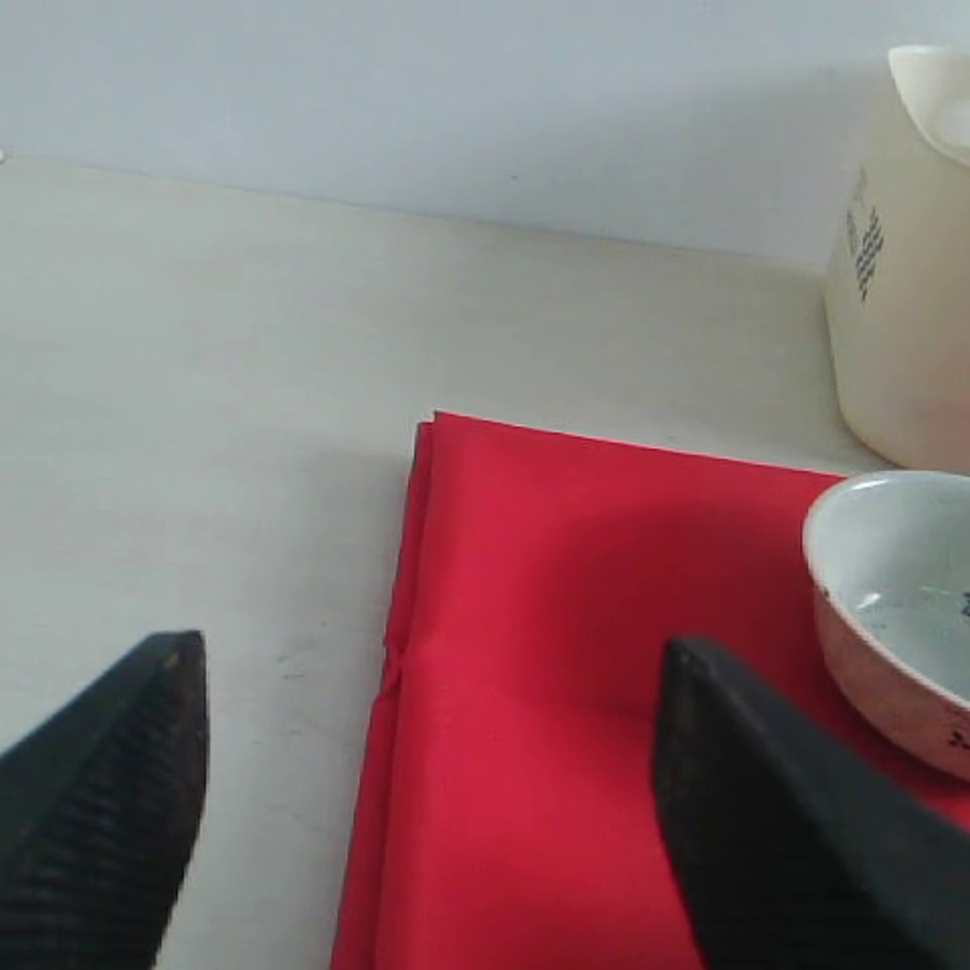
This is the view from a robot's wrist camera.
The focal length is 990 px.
Find which of the red cloth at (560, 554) and the bowl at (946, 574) is closer to the robot's fingertips.
A: the bowl
B: the red cloth
Answer: B
